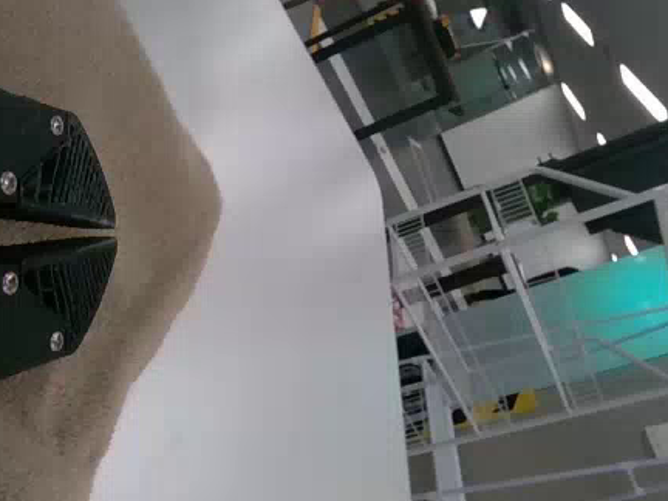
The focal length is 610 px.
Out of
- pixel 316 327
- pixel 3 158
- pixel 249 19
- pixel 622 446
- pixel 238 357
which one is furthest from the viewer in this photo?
pixel 622 446

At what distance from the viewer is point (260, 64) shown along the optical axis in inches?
23.77

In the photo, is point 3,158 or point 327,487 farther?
point 327,487

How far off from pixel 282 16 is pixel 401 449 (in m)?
0.53

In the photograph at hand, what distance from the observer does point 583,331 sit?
7.563 feet

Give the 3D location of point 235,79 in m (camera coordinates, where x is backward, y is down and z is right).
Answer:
(-0.522, -0.149, -0.085)

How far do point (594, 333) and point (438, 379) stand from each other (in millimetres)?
617

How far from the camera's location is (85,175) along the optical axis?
16.3 centimetres

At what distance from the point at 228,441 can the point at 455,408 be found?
2.27 metres

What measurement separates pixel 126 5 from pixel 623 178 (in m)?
1.96

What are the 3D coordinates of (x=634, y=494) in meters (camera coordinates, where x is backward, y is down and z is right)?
(-1.841, 0.724, 0.892)

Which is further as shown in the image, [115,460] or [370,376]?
[370,376]

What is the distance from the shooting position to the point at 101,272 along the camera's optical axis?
0.17 metres

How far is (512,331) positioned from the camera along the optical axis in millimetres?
2533

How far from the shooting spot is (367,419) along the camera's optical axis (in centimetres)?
51.8

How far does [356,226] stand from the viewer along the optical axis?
71.2cm

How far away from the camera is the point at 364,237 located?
0.72 meters

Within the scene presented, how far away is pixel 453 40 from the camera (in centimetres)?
192.3

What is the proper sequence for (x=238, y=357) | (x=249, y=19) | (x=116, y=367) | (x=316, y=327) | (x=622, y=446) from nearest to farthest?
(x=116, y=367) < (x=238, y=357) < (x=316, y=327) < (x=249, y=19) < (x=622, y=446)

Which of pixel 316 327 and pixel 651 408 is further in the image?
pixel 651 408

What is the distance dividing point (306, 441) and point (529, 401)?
2.17 metres

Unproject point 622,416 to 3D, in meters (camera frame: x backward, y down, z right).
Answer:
(-2.145, 0.578, 0.999)

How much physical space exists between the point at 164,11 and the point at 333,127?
1.199 feet
